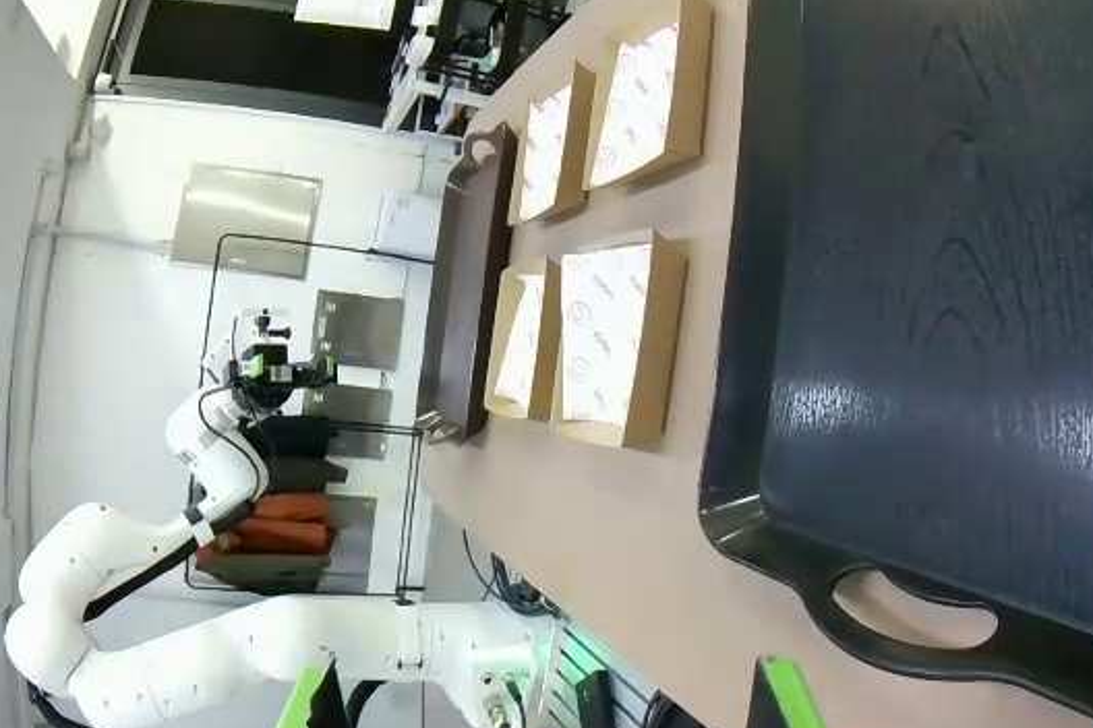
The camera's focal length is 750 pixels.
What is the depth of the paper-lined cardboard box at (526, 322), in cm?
73.5
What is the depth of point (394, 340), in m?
4.133
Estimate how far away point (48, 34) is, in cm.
268.0
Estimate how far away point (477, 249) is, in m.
0.938
